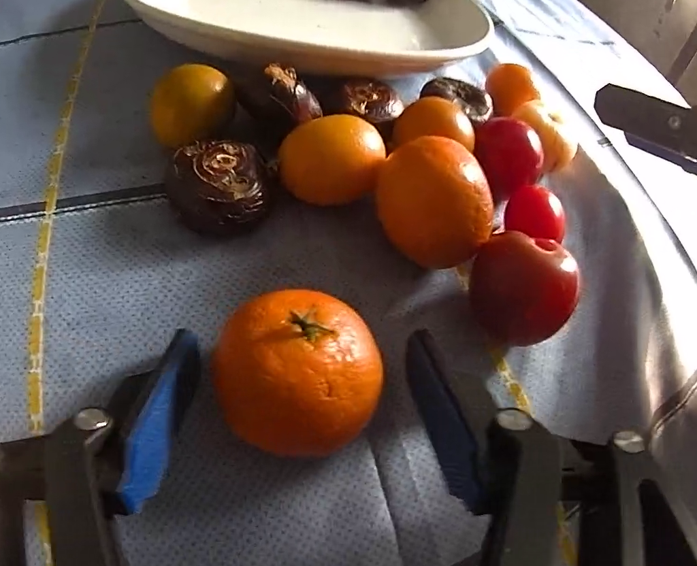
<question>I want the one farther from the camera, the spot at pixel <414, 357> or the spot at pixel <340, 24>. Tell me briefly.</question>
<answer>The spot at pixel <340, 24> sits farther back.</answer>
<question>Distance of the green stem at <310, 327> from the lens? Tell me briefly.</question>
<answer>Depth: 101 millimetres.</answer>
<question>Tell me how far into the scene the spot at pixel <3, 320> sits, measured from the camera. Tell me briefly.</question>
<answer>It's 109 millimetres away.</answer>
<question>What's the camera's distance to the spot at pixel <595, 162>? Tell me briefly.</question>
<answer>The depth is 229 millimetres.</answer>
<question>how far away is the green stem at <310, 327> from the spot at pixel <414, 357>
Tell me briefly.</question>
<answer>~31 millimetres</answer>
